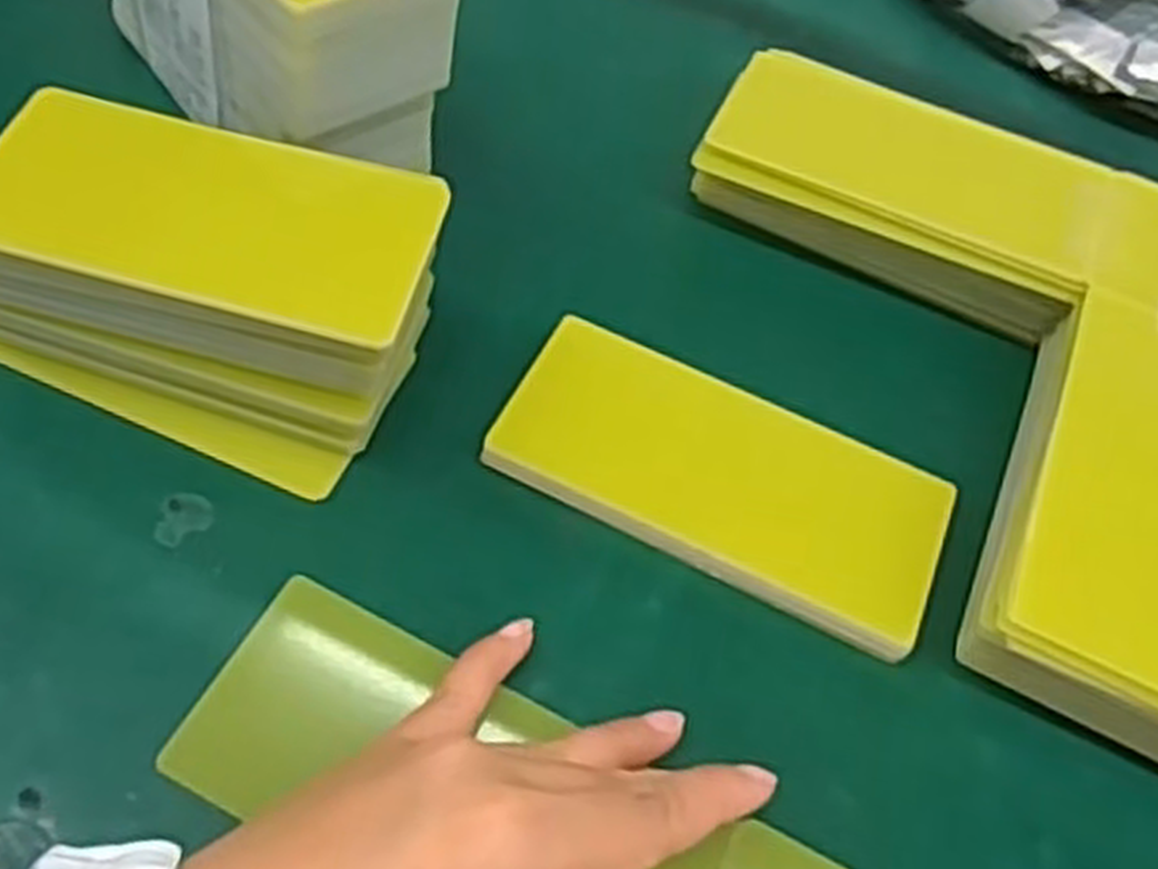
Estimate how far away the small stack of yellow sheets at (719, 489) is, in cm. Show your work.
Edges: (523, 379), (934, 580)
Physical size ≈ 15.0 cm
Size in pixels = √((934 − 523)² + (580 − 379)²) = 458 px
Focal length ≈ 1230 px
Depth = focal length × physical size ÷ size in pixels = 1230 × 15.0 ÷ 458 = 40.3 cm
